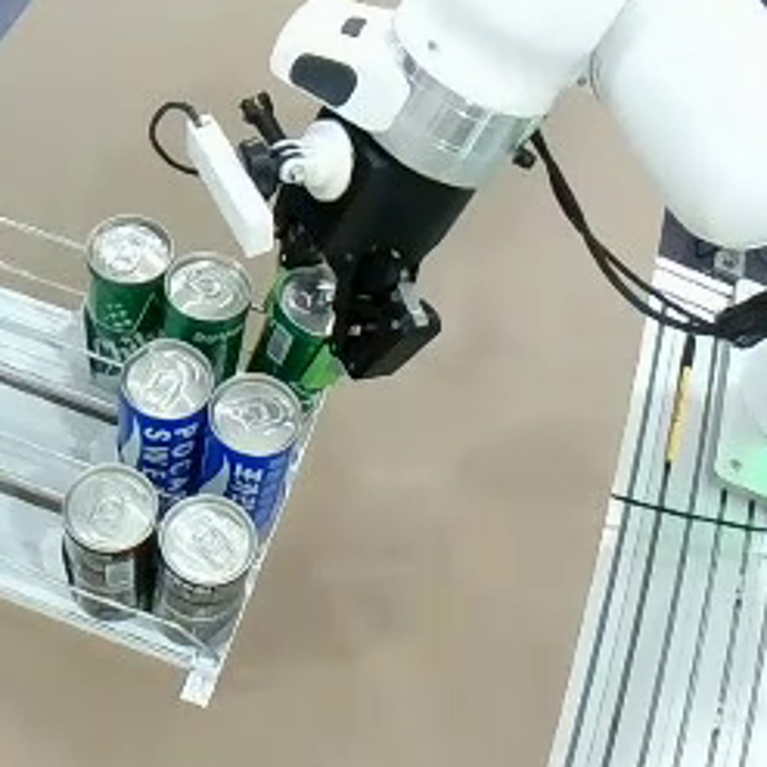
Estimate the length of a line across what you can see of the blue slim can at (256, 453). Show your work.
Real size ≈ 4.7 cm
Endpoints: (207, 440), (291, 463)
Size in the image = √((291 − 207)² + (463 − 440)²) = 87 px
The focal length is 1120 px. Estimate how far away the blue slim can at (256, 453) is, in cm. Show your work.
Distance = focal length × real size / size in the image = 1120 × 4.7 / 87 = 60.5 cm
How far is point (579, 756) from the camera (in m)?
0.821
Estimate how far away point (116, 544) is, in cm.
58.2
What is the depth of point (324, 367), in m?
0.659
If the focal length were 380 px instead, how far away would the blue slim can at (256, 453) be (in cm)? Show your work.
Distance = focal length × real size / size in the image = 380 × 4.7 / 87 = 20.5 cm
